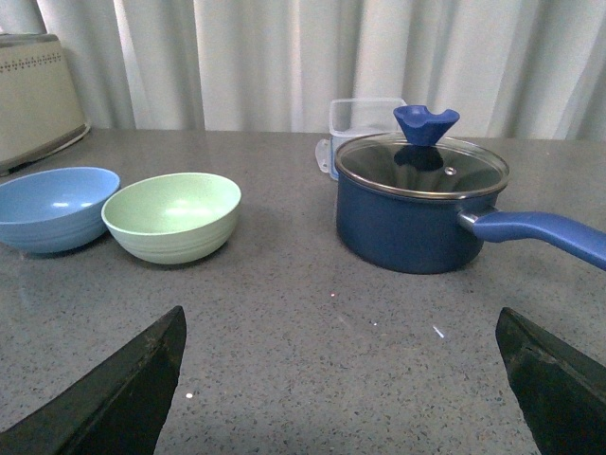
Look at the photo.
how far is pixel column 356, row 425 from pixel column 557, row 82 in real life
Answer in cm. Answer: 75.9 cm.
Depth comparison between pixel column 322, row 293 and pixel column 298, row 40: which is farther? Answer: Pixel column 298, row 40.
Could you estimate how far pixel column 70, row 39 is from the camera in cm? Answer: 71.9 cm.
